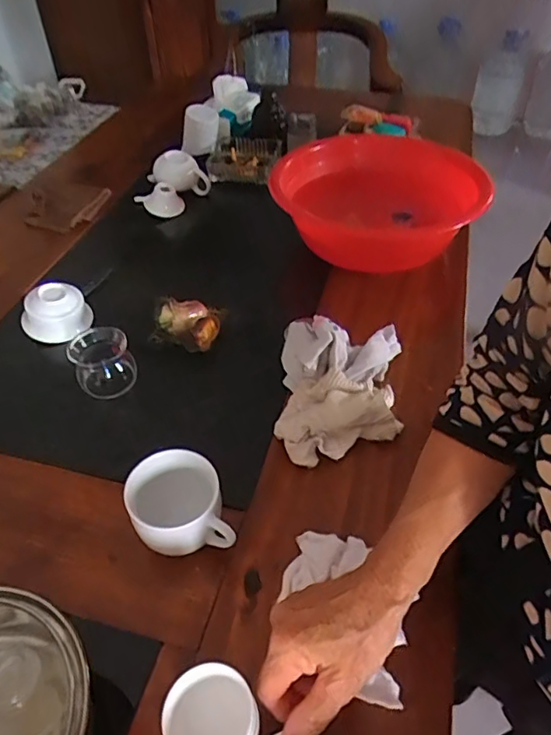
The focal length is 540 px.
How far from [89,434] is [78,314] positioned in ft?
0.60

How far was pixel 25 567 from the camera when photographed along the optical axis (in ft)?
1.51

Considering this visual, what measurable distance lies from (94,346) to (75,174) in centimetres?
45.7

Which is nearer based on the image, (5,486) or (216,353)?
(5,486)

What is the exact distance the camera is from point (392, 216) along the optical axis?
81.3 cm

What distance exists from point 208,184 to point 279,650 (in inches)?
31.18

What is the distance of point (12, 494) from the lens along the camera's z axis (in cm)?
52.5

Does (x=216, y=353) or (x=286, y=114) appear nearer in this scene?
(x=216, y=353)

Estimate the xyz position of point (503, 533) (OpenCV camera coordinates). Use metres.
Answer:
(0.164, 0.120, 0.389)

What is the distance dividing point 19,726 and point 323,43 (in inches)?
109.61

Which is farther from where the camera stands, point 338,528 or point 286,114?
point 286,114

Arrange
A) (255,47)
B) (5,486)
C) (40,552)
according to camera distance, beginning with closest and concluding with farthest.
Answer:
(40,552) < (5,486) < (255,47)

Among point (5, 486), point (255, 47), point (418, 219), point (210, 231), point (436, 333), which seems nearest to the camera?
point (5, 486)

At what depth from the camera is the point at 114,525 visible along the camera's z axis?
0.49m

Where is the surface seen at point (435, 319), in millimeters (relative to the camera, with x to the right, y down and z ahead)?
(205, -61, 691)

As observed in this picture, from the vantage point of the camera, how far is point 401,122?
0.93 metres

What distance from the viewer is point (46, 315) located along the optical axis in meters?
0.66

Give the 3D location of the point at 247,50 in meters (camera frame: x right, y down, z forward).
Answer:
(-0.116, -1.334, 2.276)

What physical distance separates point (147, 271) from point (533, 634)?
0.74m

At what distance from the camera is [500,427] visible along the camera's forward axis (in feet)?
1.20

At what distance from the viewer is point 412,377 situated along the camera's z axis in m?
0.60

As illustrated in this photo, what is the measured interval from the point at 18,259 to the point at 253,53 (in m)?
1.97

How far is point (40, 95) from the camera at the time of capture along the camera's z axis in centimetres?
154.3
